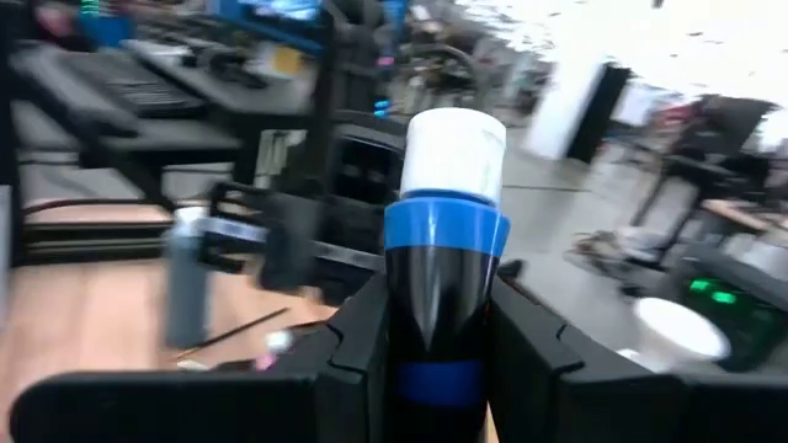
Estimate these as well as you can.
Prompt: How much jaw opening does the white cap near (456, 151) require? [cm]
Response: 2.4 cm, roughly.

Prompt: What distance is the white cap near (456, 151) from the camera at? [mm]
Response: The depth is 95 mm.

